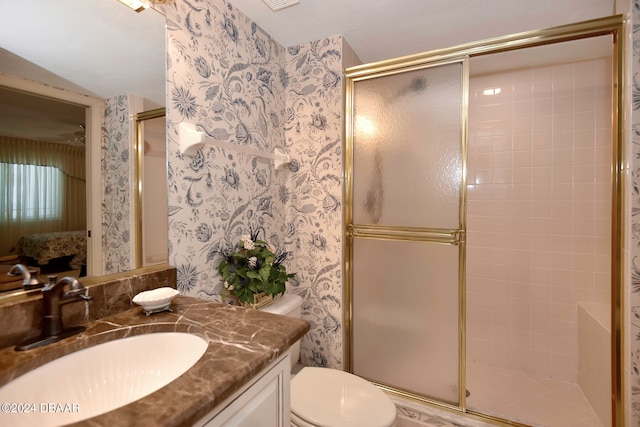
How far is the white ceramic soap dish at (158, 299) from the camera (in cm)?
95.8
